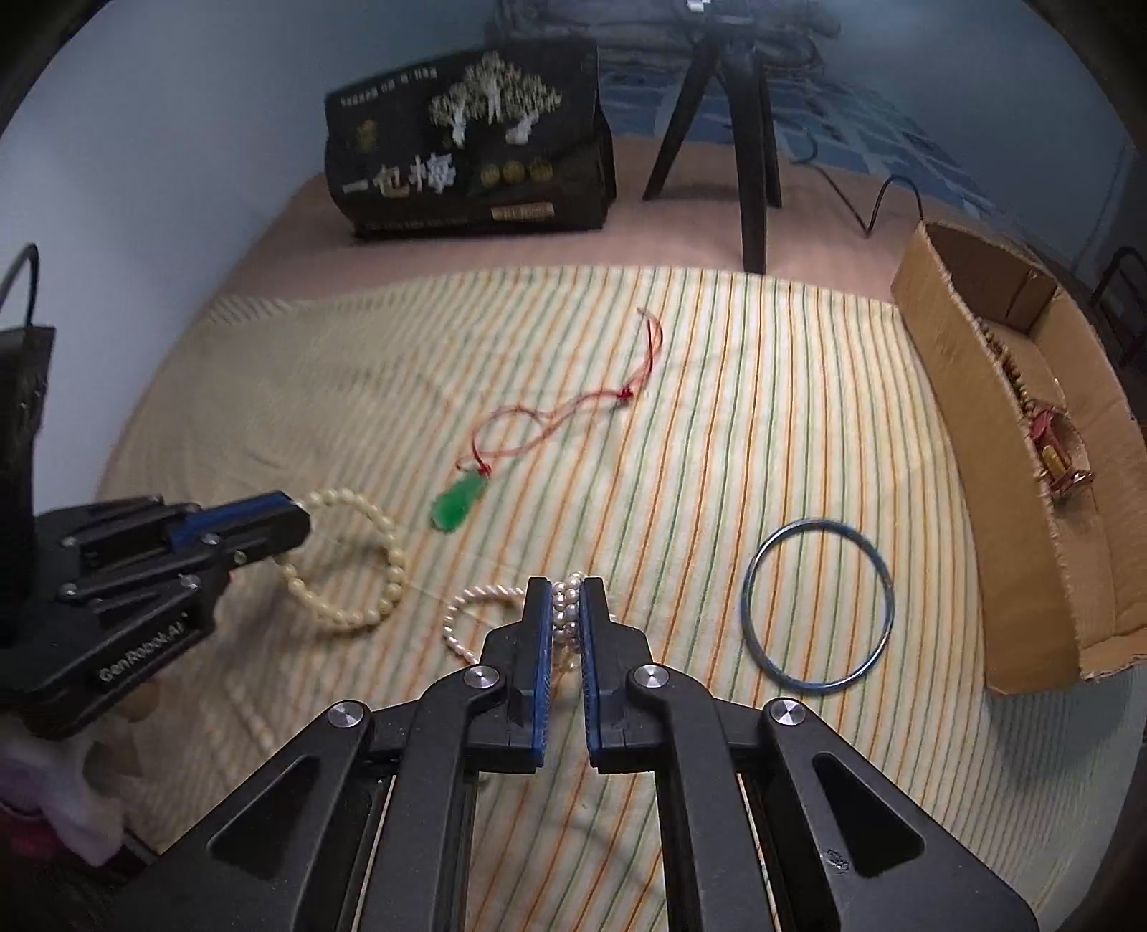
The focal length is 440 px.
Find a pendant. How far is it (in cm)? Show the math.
Position in the image: (457, 504)
Opposite edges: (436, 530), (477, 470)
Size in pixels = sqrt((477 - 436)**2 + (530 - 470)**2) = 73 px
Actual size ~ 3.3 cm
Depth = focal length * actual size / size in pixels = 440 * 3.3 / 73 = 19.9 cm
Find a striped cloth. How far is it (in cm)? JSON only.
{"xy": [717, 402], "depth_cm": 19.9}
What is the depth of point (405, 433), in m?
0.218
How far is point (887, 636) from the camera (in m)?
0.135
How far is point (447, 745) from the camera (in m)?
0.059
